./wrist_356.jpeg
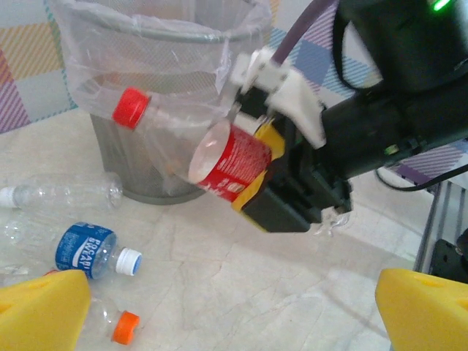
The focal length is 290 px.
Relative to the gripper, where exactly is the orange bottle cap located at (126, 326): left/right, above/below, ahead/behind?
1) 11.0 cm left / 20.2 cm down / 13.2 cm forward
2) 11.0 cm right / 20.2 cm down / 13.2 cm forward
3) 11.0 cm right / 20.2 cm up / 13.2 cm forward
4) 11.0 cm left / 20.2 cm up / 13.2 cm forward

1

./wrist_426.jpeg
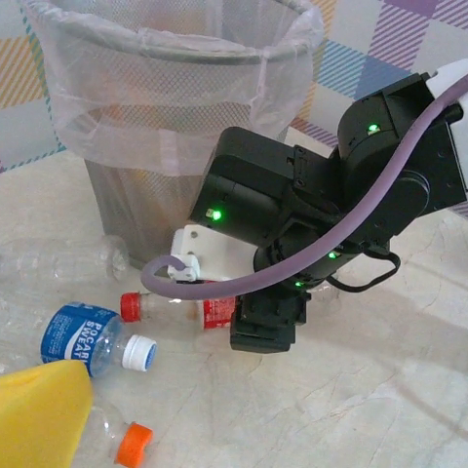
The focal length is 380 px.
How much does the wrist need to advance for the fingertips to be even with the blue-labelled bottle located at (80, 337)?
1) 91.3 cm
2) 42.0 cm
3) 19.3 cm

3

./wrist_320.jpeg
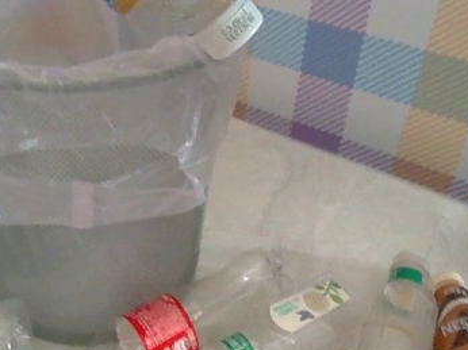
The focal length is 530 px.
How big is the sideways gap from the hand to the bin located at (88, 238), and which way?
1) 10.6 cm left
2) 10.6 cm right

1

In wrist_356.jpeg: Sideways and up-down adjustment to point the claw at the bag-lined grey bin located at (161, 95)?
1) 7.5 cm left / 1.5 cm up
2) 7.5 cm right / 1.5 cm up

1

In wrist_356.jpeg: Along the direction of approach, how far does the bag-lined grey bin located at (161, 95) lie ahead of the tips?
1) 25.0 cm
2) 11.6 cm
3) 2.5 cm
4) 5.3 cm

1

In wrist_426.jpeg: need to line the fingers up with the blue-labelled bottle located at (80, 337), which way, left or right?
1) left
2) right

1

